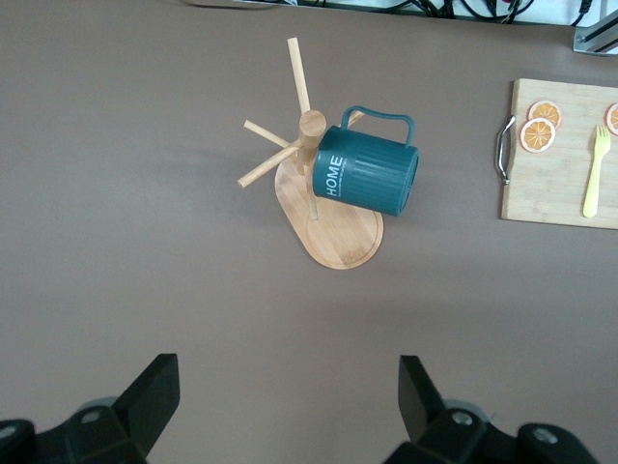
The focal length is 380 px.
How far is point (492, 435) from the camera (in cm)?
10.3
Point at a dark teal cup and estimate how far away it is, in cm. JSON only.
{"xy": [361, 169], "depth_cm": 34.3}
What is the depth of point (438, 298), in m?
0.65
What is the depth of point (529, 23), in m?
0.64
